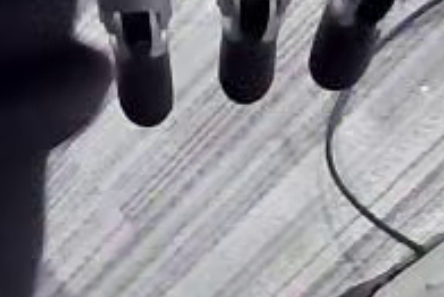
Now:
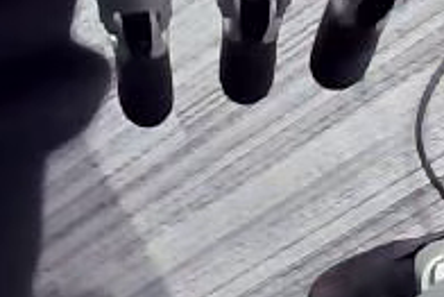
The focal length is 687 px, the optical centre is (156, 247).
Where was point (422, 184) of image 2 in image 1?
[366, 229]
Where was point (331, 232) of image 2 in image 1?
[291, 293]
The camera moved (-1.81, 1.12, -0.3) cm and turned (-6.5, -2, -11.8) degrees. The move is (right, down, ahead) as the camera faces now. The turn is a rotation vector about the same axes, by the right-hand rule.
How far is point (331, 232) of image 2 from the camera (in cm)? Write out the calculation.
In image 1: (291, 293)
Lens distortion: small
With the camera's turn undone = (291, 293) rotated by (6.5, 2, 11.8) degrees = (311, 245)
Disparity in x = 311 − 331 = -20 px
Pixels from centre = 311 − 156 = 155 px
Depth = (focal length × move right − pixels from centre × move ahead) / disparity = (687 × (-1.81) − 155 × (-0.3)) / (-20) = (-1243.47 − (-46.5)) / (-20) = -1196.97 / (-20) = 59.8 cm
